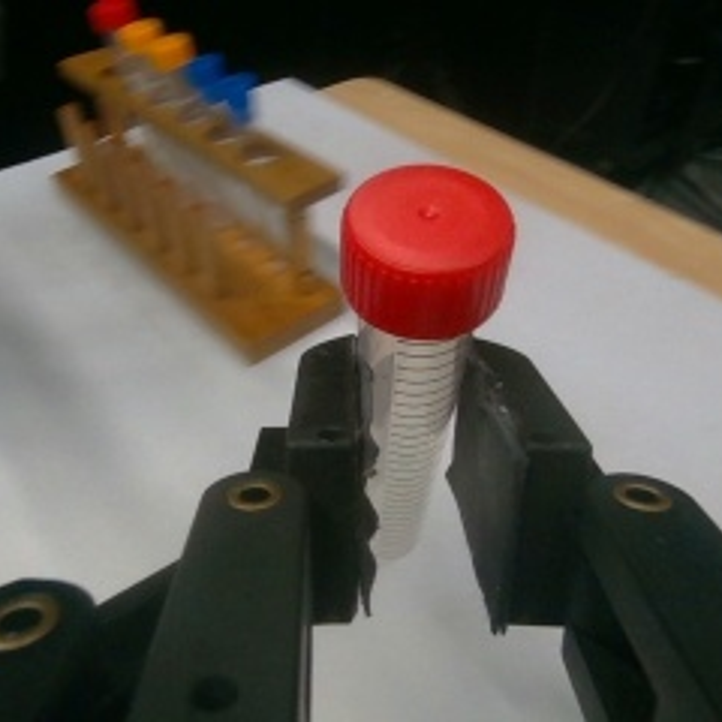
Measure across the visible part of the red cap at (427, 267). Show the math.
Physical span ≈ 1.9 cm
Edge pixels: (427, 166), (427, 338)
Span in the image = 338 - 166 = 172 px
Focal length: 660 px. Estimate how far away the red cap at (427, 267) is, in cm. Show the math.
Depth = focal length × physical span / span in the image = 660 × 1.9 / 172 = 7.3 cm
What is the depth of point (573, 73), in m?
1.40
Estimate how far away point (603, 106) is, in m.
1.43
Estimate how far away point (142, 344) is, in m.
0.35
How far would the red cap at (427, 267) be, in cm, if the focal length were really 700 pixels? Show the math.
Depth = focal length × physical span / span in the image = 700 × 1.9 / 172 = 7.7 cm
